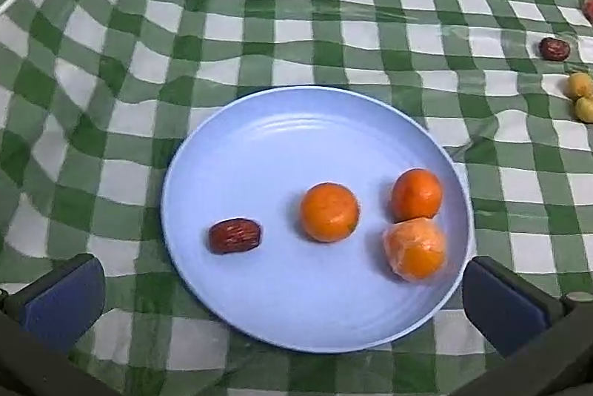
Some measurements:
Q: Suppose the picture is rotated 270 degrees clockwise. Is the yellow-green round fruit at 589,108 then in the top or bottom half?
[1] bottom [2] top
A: [2]
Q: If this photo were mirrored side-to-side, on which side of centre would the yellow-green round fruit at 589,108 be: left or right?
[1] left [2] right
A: [1]
